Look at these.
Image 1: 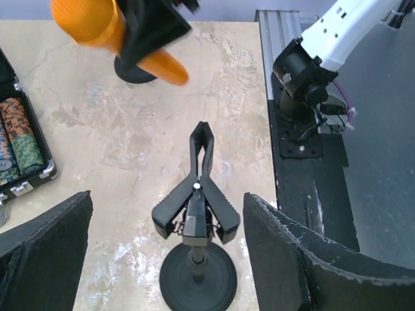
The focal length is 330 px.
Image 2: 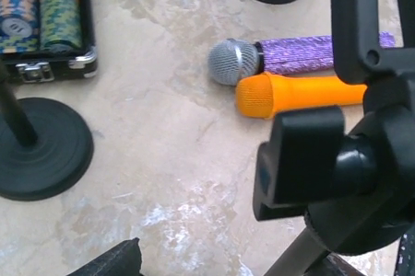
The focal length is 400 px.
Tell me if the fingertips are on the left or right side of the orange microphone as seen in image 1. right
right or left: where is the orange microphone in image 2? right
